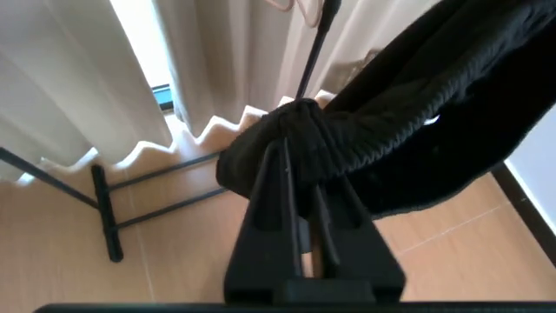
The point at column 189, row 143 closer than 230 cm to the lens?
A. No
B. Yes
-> B. Yes
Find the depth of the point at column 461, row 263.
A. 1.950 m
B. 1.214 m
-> B. 1.214 m
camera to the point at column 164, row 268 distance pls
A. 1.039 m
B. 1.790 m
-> A. 1.039 m
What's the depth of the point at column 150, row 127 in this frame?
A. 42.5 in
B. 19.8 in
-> A. 42.5 in
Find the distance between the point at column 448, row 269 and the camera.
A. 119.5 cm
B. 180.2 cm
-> A. 119.5 cm
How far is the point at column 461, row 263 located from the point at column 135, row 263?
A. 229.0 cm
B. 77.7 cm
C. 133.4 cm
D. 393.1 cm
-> C. 133.4 cm
